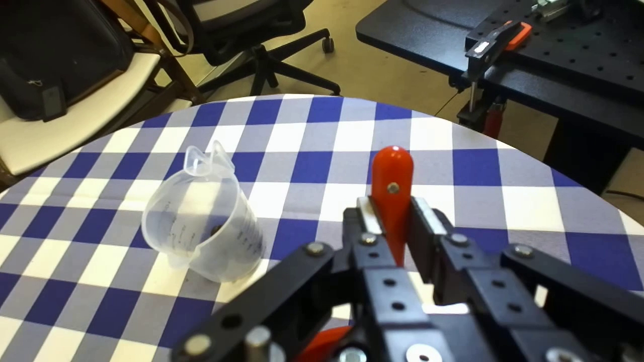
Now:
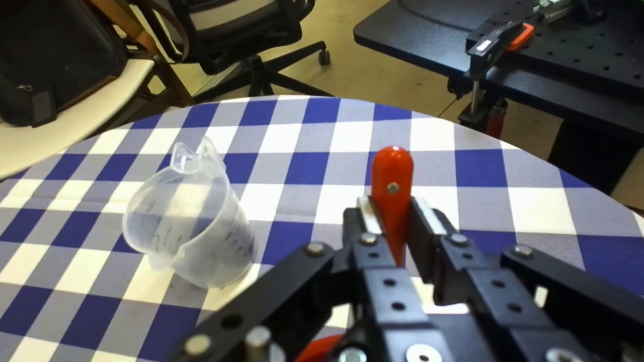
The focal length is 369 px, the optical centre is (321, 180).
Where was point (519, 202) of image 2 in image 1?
[513, 200]
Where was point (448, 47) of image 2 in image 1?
[448, 45]
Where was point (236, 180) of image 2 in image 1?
[244, 179]
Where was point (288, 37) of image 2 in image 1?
[291, 27]
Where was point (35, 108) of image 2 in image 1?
[45, 103]
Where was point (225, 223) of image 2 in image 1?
[236, 224]
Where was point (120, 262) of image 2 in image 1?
[138, 257]
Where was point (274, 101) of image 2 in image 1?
[280, 100]
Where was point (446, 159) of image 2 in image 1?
[444, 158]
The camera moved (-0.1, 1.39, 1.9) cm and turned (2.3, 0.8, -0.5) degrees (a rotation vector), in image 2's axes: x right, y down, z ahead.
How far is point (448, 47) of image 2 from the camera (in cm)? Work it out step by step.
Match in image 1: (448, 45)
Lens distortion: small
Without the rotation = (448, 45) rotated by (-2.3, -0.8, 0.5) degrees = (442, 63)
Shift in y = 63 - 47 = 16 px
Pixels from centre = 63 - 180 = -117 px
Depth = (focal length * move down - pixels from centre * move ahead) / shift = (369 * 1.39 - (-117) * 1.9) / 16 = (512.91 - (-222.3)) / 16 = 735.21 / 16 = 46.0 cm
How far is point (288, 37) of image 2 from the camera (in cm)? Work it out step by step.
Match in image 1: (291, 27)
Lens distortion: small
Without the rotation = (291, 27) rotated by (-2.3, -0.8, 0.5) degrees = (288, 44)
Shift in y = 44 - 37 = 7 px, too small to triangulate
Estimated depth: about 135.4 cm
